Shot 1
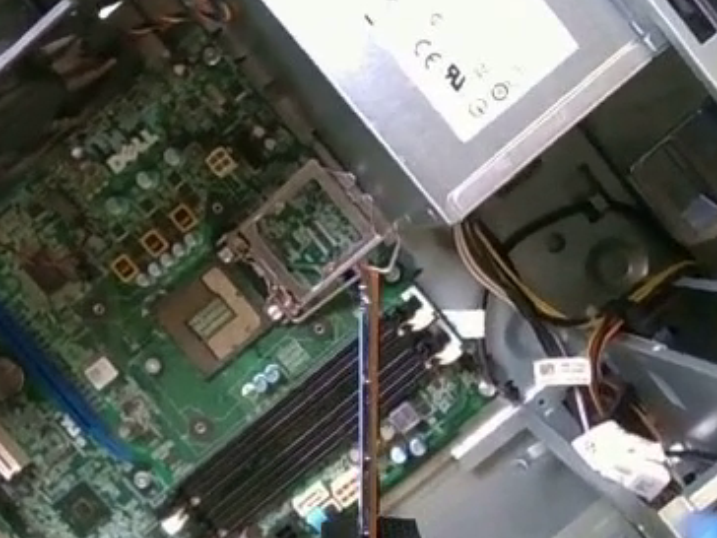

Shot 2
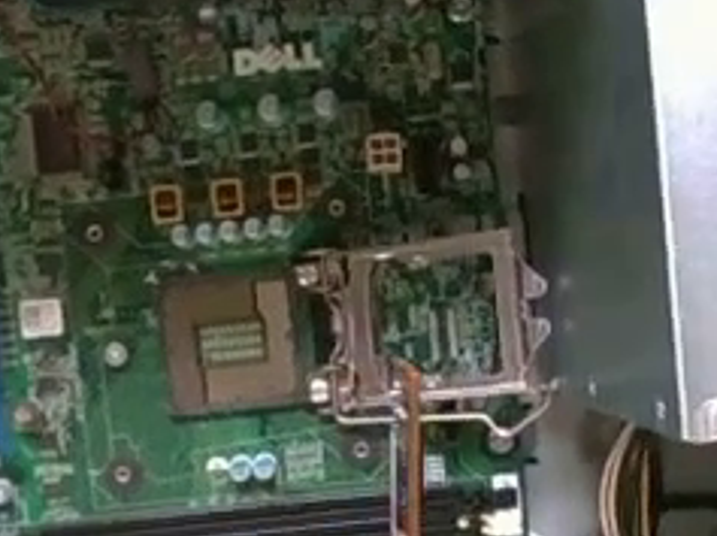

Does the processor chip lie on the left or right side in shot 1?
left
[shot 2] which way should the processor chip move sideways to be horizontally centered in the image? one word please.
right
